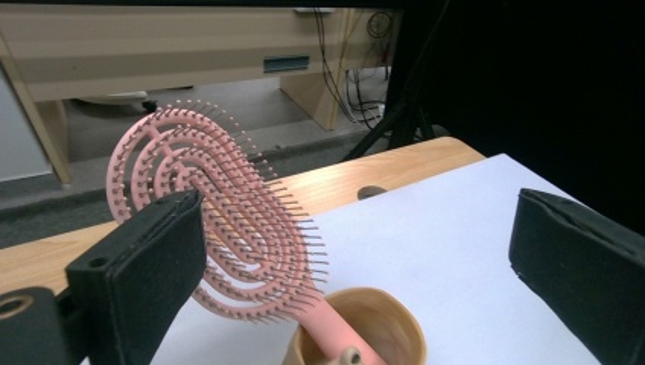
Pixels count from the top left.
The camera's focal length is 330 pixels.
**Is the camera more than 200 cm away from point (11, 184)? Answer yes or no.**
no

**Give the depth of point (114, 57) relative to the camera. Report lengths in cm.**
108.6

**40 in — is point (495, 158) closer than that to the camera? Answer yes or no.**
yes

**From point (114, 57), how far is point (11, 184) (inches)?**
24.3

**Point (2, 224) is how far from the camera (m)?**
1.054

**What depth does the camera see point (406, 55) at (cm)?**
140.6

